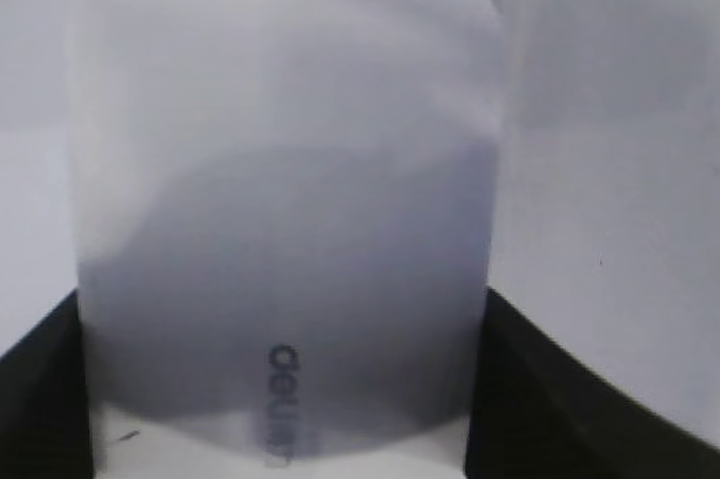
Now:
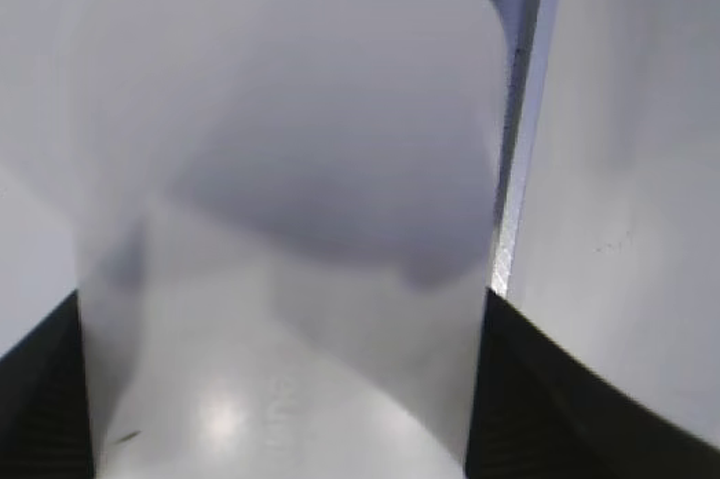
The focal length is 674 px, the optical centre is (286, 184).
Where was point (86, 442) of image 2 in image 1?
on the gripper
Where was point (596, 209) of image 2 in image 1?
hidden
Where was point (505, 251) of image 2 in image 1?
hidden
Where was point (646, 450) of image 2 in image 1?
on the gripper
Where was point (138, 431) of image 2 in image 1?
moved
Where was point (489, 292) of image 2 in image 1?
on the gripper
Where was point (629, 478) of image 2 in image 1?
on the gripper
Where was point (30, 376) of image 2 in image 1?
on the gripper
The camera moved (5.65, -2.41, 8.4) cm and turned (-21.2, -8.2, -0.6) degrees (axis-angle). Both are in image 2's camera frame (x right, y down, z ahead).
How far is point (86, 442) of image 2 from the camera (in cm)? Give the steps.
Match in image 1: it moves with the camera, so can't triangulate
Depth by eye ≈ 10.1 cm
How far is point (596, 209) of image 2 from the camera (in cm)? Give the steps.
Match in image 1: hidden, so can't triangulate
Depth by eye ≈ 22.0 cm
